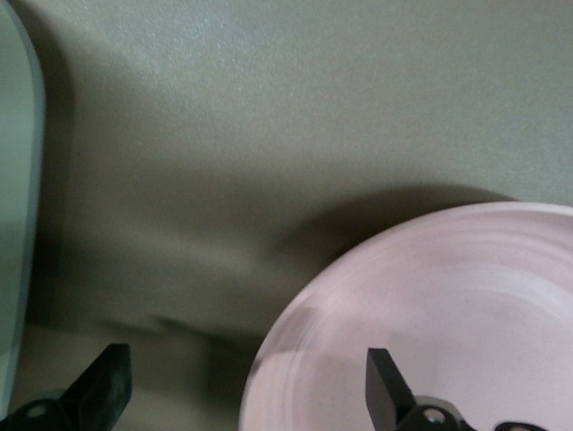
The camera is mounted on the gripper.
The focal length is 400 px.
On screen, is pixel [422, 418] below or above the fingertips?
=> Pixel [422, 418] appears below the fingertips in the picture.
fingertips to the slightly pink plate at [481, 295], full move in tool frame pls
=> You'd move 9.8 cm to the right, 2.9 cm up and 0.6 cm forward.
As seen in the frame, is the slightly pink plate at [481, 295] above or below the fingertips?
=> The slightly pink plate at [481, 295] appears above the fingertips in the frame.
